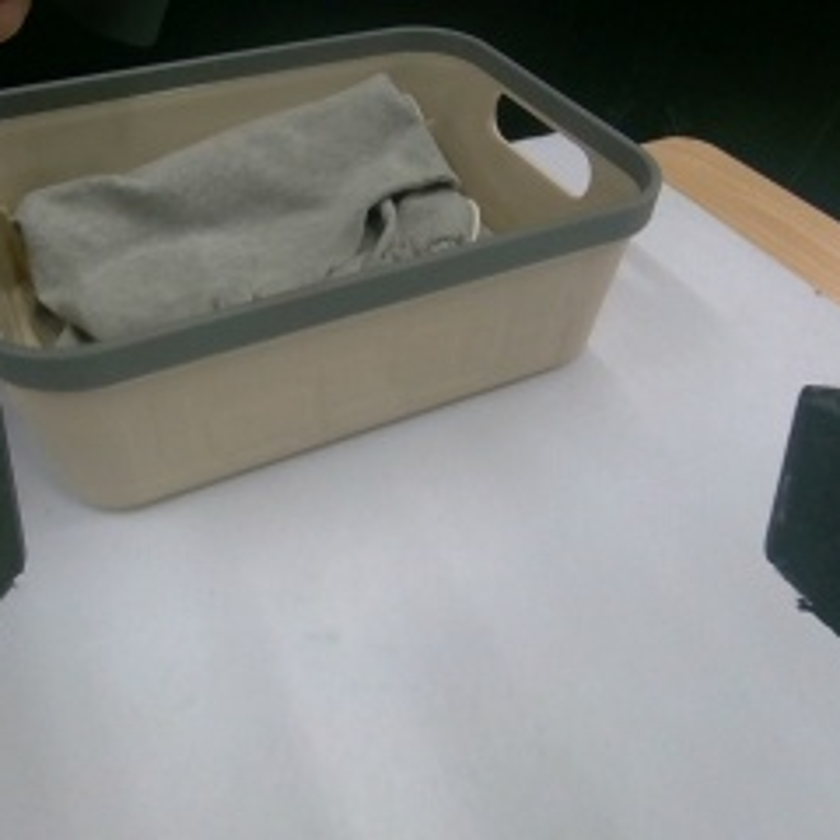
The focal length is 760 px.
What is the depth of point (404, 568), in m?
0.28
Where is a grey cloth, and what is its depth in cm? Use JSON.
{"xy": [243, 197], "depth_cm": 38.1}
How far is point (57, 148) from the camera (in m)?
0.36
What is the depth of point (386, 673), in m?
0.25
